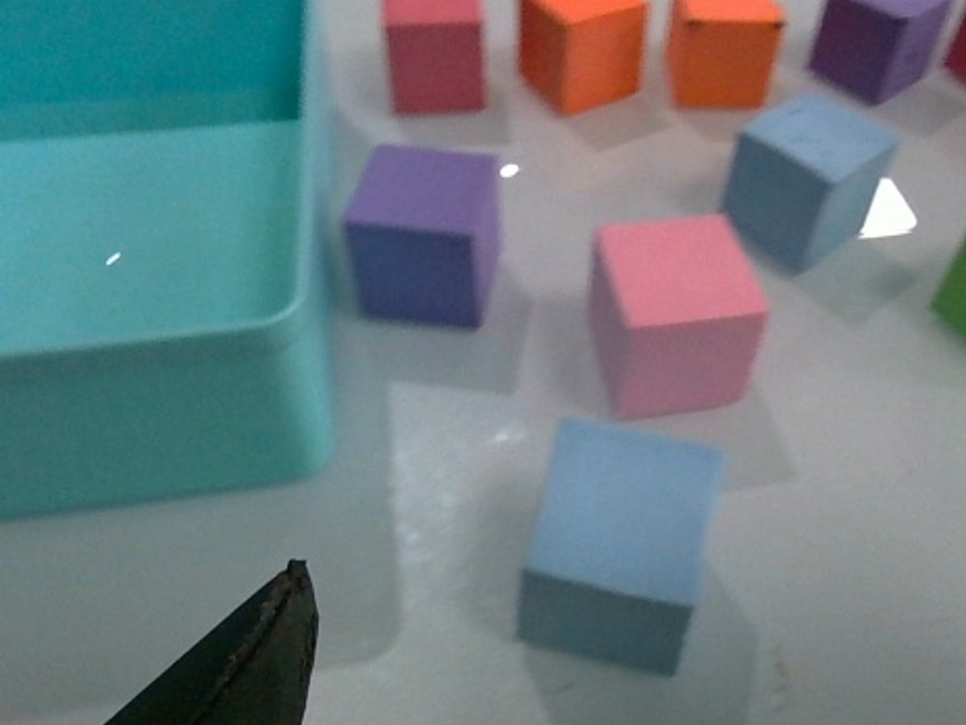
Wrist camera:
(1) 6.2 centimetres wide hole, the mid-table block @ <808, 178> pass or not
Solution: No.
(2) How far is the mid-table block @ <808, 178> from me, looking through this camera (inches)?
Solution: 15.6
